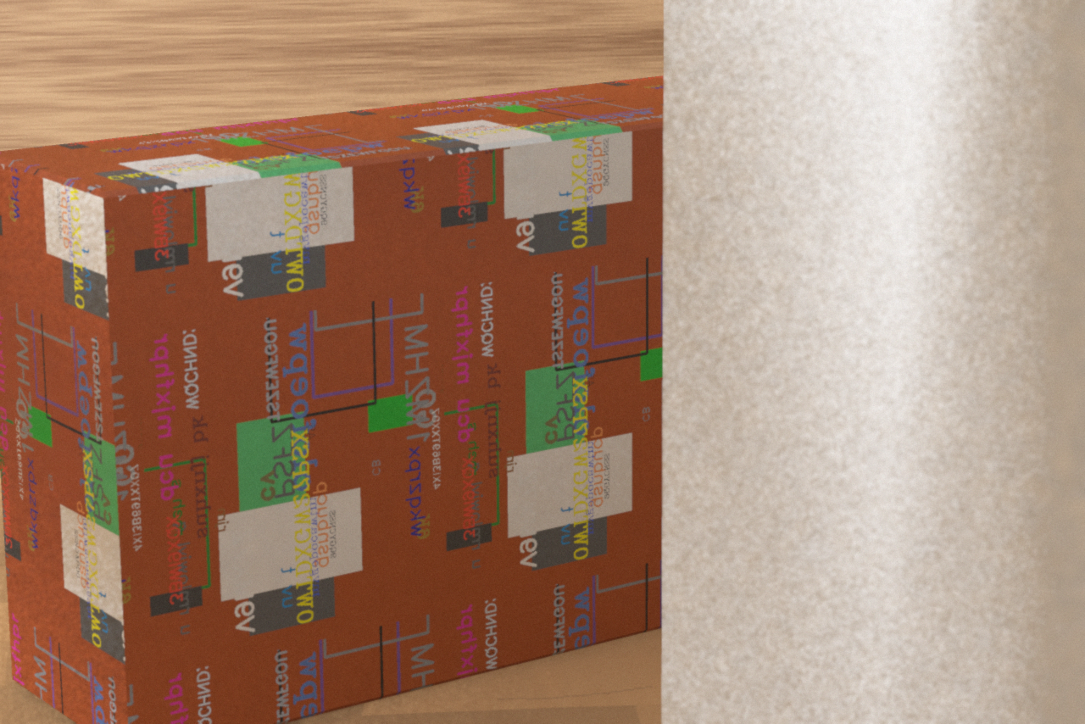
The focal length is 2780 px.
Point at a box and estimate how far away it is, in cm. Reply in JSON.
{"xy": [331, 403], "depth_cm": 41.7}
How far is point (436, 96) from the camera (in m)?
0.73
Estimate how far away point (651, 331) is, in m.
0.45
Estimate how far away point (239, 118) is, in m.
0.73
